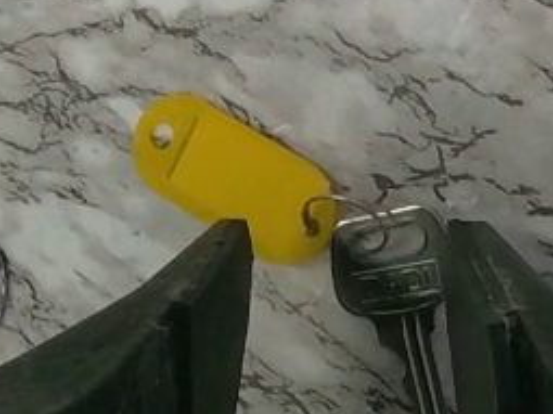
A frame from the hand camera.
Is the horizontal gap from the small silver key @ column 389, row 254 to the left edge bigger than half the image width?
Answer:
yes
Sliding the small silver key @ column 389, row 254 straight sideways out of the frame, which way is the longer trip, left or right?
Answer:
left
